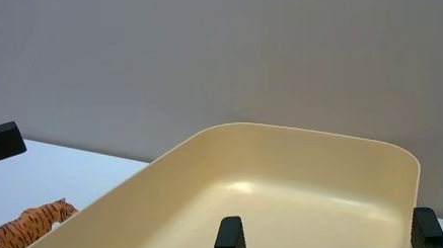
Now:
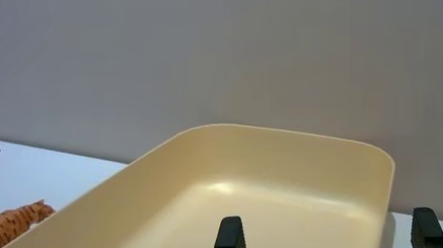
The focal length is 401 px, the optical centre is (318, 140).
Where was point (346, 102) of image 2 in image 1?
[368, 102]
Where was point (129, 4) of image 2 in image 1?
[149, 2]
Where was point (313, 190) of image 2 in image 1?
[334, 191]
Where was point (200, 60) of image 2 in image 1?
[220, 58]
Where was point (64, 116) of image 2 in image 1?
[84, 115]
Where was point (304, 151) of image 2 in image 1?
[325, 151]
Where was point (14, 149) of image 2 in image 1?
[40, 147]
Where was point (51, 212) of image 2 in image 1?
[73, 211]
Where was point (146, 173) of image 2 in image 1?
[166, 173]
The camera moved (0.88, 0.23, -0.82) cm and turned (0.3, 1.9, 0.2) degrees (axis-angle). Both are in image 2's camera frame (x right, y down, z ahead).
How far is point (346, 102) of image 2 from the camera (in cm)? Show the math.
Same point in image 1: (368, 102)
Lens distortion: small
Corrected for the turn = (368, 102) rotated by (-0.3, -1.9, -0.2) degrees = (354, 104)
Shift in x = 354 - 346 = 8 px, too small to triangulate
Depth ≈ 42.3 cm
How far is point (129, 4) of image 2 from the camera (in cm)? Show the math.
Same point in image 1: (149, 2)
Lens distortion: small
Corrected for the turn = (149, 2) rotated by (-0.3, -1.9, -0.2) degrees = (133, 3)
Shift in x = 133 - 129 = 4 px, too small to triangulate
Depth ≈ 44.2 cm
